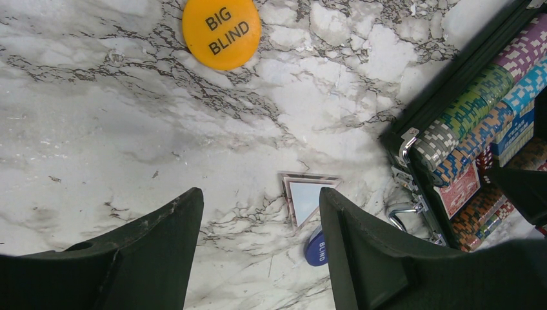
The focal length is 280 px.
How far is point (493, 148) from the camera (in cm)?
33.5
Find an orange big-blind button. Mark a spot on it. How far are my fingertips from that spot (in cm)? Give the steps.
Where the fingertips would meet: at (262, 193), depth ≈ 14.9 cm
Orange big-blind button: at (221, 22), depth ≈ 16.6 cm
Ahead = object depth - fingertip depth = 16.6 - 14.9 = 1.7 cm
Right of the fingertips ≈ -2.5 cm
Down from the fingertips ≈ -10.0 cm
Distance = √(ahead² + right² + down²) = √(1.7² + (-2.5)² + (-10.0)²) = 10.4 cm
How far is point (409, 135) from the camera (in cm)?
25.0
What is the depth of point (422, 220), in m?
0.386
